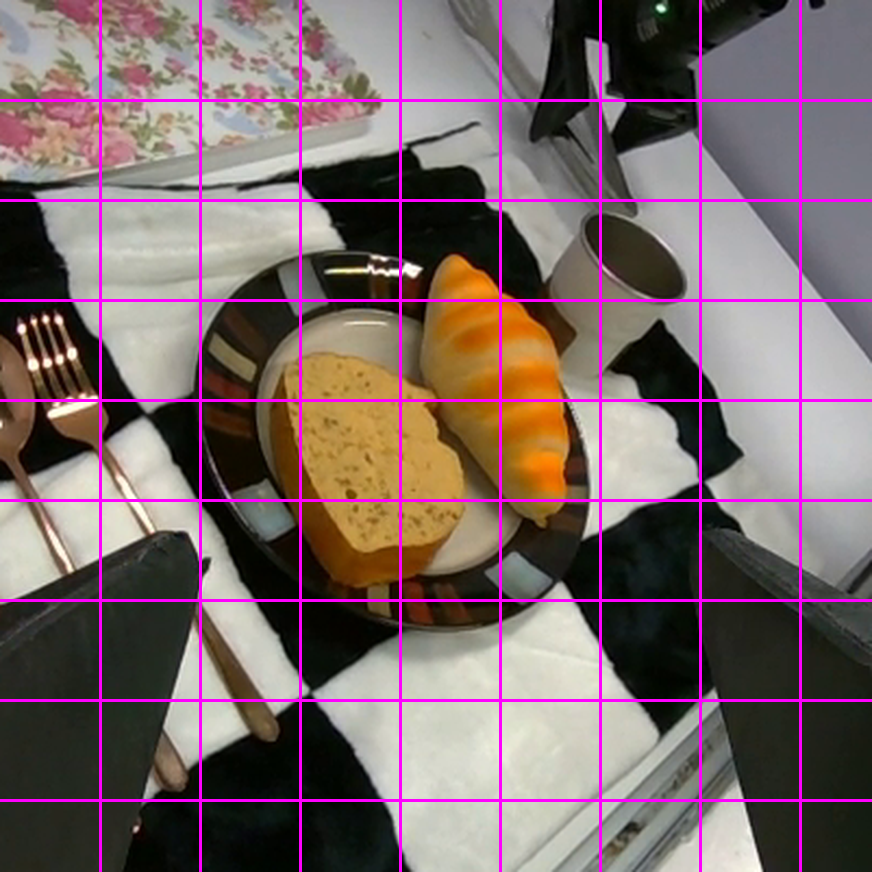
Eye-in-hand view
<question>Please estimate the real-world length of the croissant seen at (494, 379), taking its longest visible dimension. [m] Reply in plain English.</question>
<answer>About 0.121 metres, I think.</answer>
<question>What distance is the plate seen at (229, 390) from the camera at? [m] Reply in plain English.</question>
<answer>It's about 0.404 metres away.</answer>
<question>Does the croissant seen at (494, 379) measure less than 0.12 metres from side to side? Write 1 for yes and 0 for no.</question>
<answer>1</answer>
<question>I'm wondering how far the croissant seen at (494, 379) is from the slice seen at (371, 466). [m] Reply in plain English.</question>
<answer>I get 0.083 metres.</answer>
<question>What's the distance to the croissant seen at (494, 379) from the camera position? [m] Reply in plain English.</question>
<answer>That's 0.442 metres.</answer>
